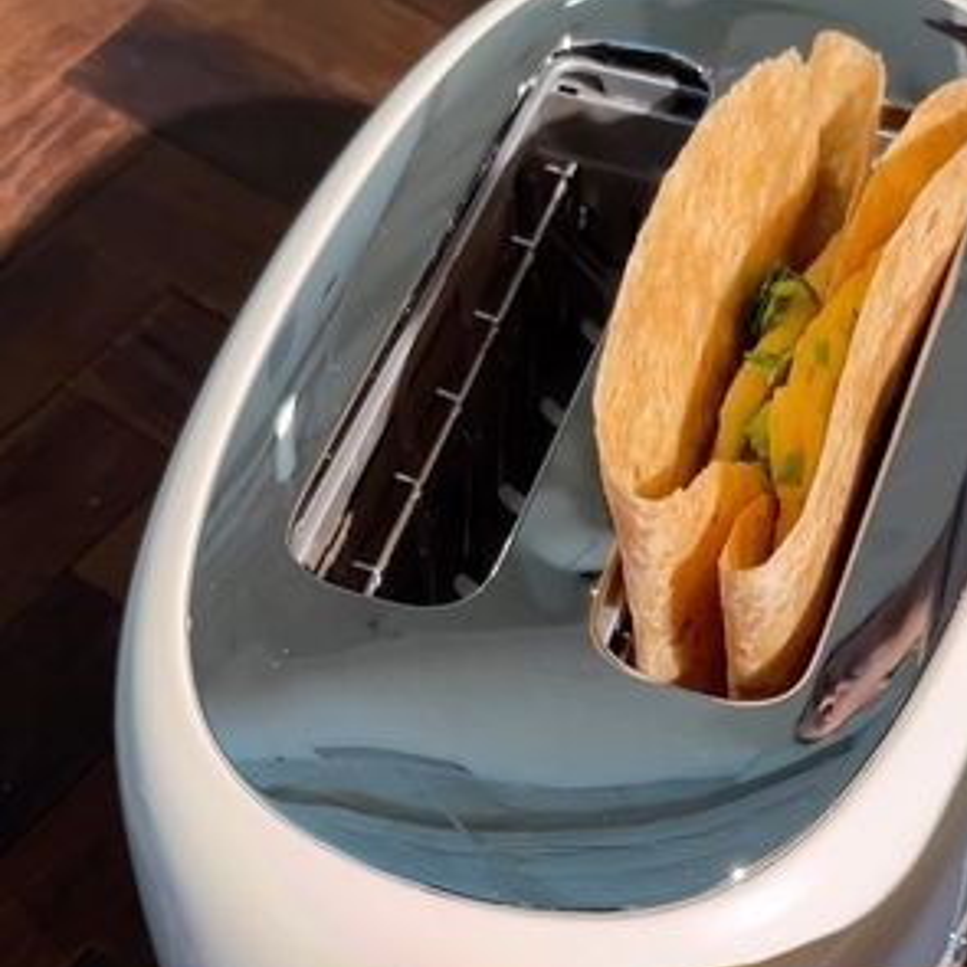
Find the depth of the toaster near (483, 588). (Unit: cm) Answer in a sentence.
The distance from the camera to the toaster near (483, 588) is 55.1 cm.
So how far away from us is the toaster slot near (496, 335) in this picture? (Unit: cm) Answer in a sentence.
The depth at the toaster slot near (496, 335) is 60.7 cm.
Please tell me the depth of the surface at (844, 339) as seen from the camera. (Unit: cm) Answer in a sentence.
The estimated depth of the surface at (844, 339) from the camera is 55.2 cm.
Depth to the surface at (680, 650), please. (Unit: cm) Answer in a sentence.
The surface at (680, 650) has a depth from the camera of 54.9 cm.
